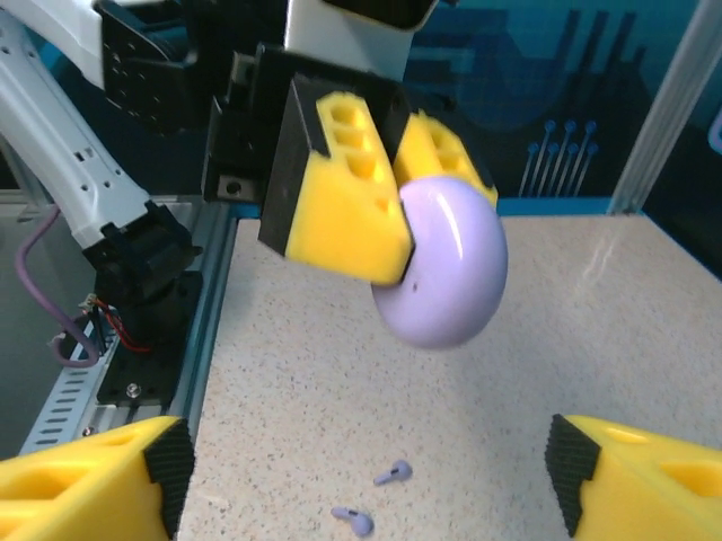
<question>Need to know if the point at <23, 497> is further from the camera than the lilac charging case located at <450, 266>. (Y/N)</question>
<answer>N</answer>
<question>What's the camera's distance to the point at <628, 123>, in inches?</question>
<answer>Maybe 29.7 inches.</answer>
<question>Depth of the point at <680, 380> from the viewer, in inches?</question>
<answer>19.3 inches, roughly.</answer>
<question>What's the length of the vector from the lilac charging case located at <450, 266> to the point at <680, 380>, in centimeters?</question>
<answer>The distance is about 52.3 centimeters.</answer>
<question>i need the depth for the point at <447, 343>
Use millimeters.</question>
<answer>Maybe 116 millimeters.</answer>
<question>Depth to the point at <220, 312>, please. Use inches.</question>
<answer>Somewhere near 21.1 inches.</answer>
